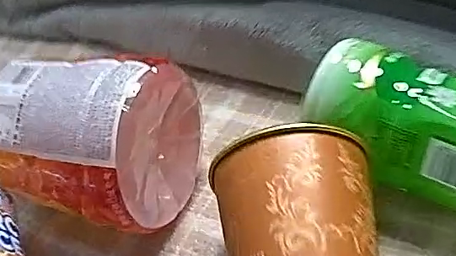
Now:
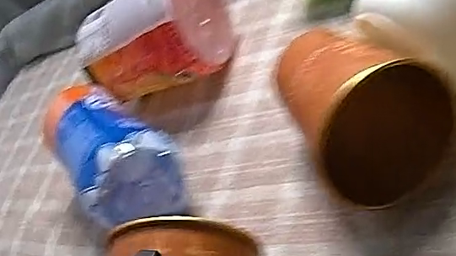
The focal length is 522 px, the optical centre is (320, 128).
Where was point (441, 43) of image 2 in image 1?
out of view
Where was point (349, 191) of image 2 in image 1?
out of view
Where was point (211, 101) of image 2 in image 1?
out of view
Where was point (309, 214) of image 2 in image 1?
out of view
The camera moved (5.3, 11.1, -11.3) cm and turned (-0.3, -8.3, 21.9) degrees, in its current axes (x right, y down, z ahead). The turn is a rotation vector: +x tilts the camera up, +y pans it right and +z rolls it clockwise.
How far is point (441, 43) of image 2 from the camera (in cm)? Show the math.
Match in image 1: out of view, so can't triangulate
Estimated depth ≈ 23.0 cm
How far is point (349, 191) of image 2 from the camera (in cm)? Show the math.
Match in image 1: out of view, so can't triangulate
Estimated depth ≈ 24.0 cm
